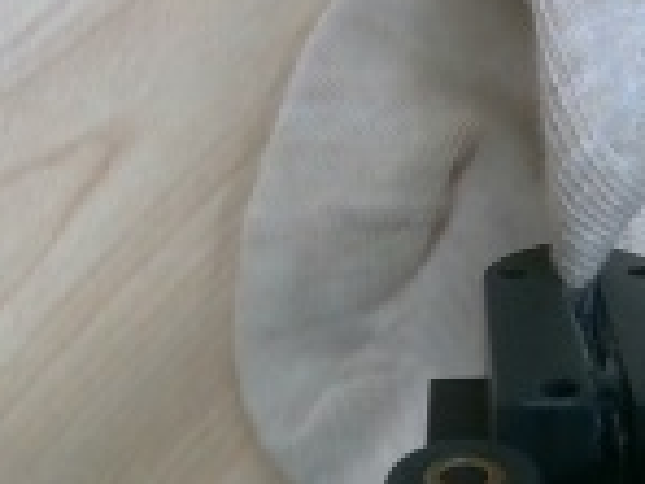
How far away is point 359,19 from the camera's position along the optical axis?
5.67 inches

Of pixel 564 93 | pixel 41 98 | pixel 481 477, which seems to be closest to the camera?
pixel 481 477

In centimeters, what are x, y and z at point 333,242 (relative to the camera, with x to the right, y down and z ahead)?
(0.2, 0.0, 14.1)

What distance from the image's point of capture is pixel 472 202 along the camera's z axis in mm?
142

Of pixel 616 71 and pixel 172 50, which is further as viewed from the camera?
pixel 172 50

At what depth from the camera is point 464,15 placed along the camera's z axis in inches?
5.75

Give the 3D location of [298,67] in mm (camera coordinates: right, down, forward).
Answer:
(-3, -25, 142)

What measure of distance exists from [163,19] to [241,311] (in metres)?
0.041

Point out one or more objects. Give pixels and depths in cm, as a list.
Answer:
- sock [625,85]: 9.3 cm

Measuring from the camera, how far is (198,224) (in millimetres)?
138

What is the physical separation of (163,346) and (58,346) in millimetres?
13

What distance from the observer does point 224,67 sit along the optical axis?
0.140m

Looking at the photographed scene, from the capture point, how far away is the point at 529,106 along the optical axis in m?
0.143

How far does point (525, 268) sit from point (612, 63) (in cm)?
2.3

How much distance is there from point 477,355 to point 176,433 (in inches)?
1.73

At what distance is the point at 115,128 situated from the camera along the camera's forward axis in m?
0.137

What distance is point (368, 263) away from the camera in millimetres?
141

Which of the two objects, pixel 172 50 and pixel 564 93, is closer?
pixel 564 93
